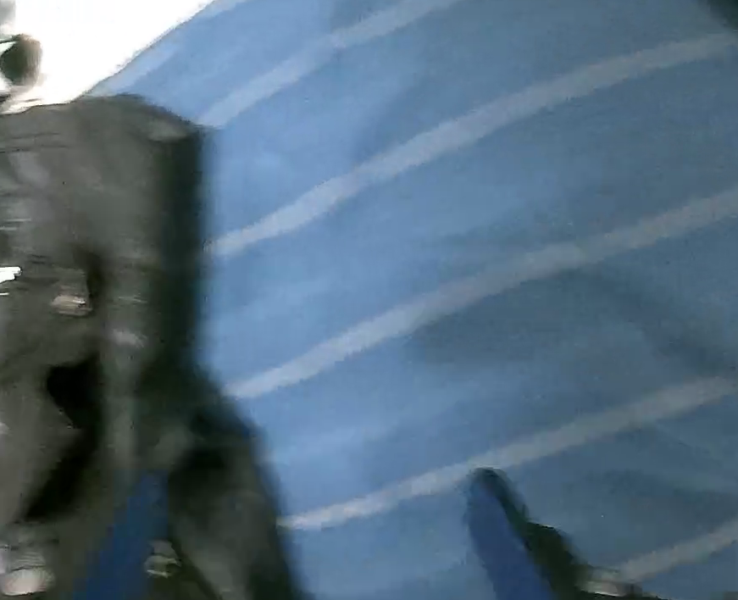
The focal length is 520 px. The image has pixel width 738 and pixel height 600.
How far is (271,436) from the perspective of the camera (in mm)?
262

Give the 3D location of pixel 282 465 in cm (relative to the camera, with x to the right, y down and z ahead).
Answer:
(-4.4, 8.6, 26.0)

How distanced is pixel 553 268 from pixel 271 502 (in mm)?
186

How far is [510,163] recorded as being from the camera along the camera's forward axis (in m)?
0.238

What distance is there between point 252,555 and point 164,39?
1.094 ft

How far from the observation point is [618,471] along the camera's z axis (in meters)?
0.219

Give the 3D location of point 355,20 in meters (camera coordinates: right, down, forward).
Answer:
(-0.003, -0.158, 0.266)

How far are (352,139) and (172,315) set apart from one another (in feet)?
0.450

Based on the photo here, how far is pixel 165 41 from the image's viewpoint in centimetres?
30.9

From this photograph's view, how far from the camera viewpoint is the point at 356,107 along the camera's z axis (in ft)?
0.858

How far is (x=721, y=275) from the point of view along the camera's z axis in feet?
0.698

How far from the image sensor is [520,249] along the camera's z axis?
236mm

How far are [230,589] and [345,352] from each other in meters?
0.145

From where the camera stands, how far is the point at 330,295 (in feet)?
0.848

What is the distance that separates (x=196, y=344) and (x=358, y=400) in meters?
0.097

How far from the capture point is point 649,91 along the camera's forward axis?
0.223m

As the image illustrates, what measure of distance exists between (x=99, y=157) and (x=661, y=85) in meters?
0.316

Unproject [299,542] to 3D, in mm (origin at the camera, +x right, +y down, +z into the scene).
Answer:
(-34, 129, 255)
